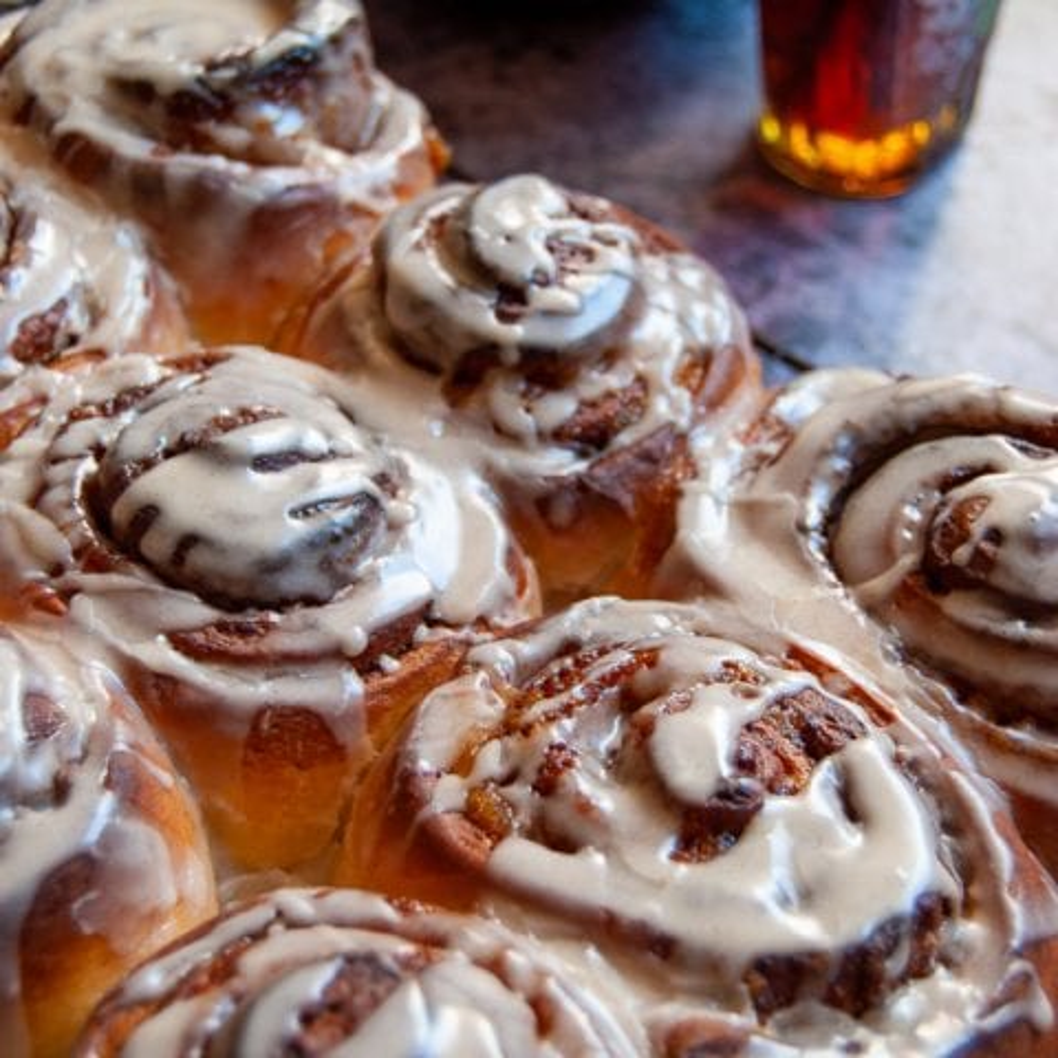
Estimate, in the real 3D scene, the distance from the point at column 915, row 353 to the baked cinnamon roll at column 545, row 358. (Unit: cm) ~15.1 centimeters
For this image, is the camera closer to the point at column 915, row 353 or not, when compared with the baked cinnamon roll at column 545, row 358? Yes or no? no
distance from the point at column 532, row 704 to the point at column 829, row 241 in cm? ~25.7 centimeters
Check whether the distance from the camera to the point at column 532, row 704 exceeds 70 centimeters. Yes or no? no
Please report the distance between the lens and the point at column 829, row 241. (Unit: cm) ~67.6 centimeters
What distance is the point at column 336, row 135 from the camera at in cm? ~58.2 centimeters
